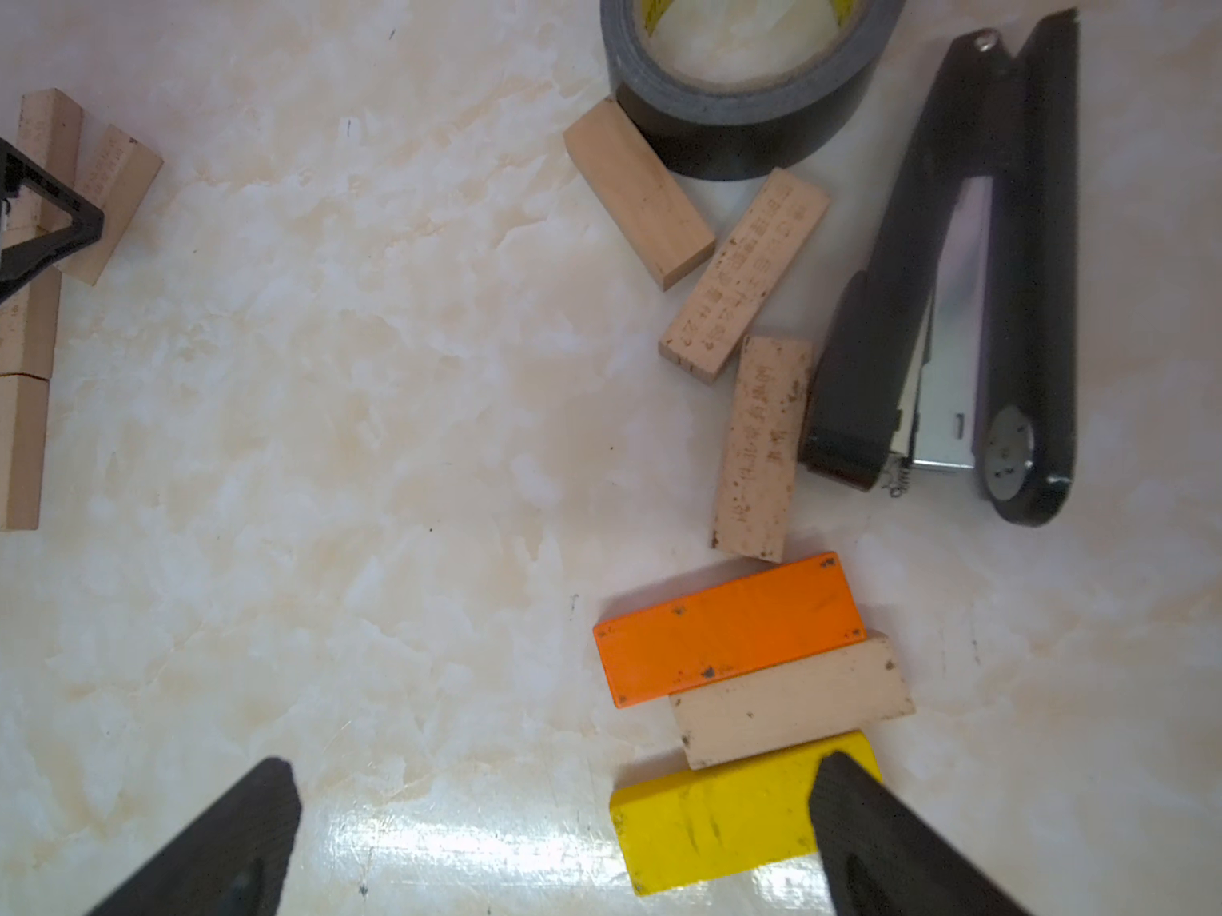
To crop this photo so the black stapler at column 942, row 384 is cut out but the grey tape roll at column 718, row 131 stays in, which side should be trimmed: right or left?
Right

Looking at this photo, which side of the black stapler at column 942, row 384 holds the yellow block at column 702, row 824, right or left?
Left

